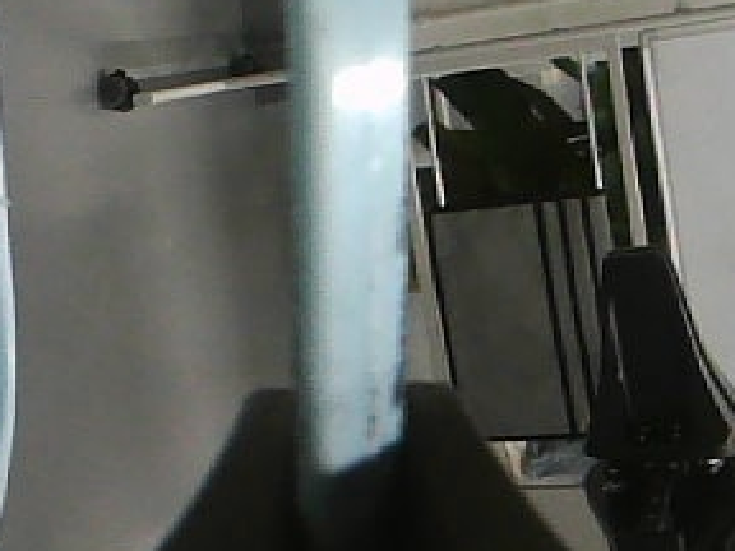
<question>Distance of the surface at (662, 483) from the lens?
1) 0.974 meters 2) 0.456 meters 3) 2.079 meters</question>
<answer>2) 0.456 meters</answer>
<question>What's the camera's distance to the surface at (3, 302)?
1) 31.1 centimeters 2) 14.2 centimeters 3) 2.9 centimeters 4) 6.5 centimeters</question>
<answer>1) 31.1 centimeters</answer>
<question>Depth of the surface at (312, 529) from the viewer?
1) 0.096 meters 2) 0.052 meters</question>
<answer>1) 0.096 meters</answer>
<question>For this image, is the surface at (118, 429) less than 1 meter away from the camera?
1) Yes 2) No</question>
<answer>2) No</answer>
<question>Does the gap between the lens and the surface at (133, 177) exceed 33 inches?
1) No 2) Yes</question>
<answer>2) Yes</answer>
